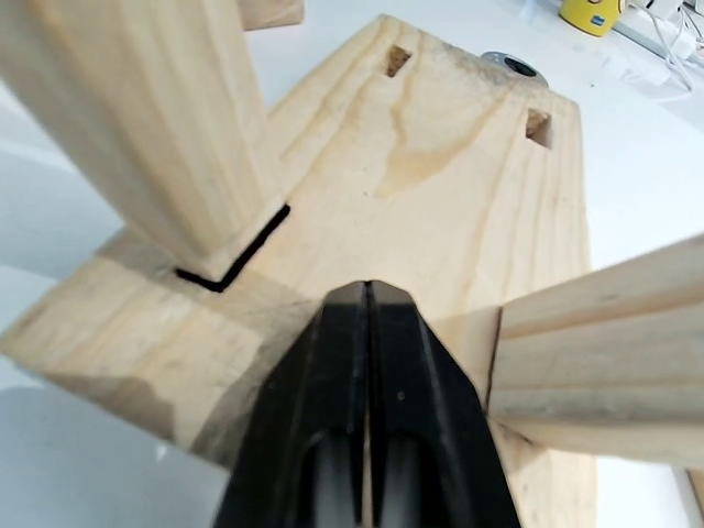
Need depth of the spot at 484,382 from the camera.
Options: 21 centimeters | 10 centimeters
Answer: 10 centimeters
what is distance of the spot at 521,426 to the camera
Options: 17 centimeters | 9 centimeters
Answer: 9 centimeters
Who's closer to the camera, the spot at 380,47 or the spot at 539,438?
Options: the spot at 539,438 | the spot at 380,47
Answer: the spot at 539,438
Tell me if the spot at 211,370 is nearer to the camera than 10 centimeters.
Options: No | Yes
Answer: Yes
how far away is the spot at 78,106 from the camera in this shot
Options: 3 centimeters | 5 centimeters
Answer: 5 centimeters
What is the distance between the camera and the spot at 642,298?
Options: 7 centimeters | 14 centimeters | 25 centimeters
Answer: 7 centimeters
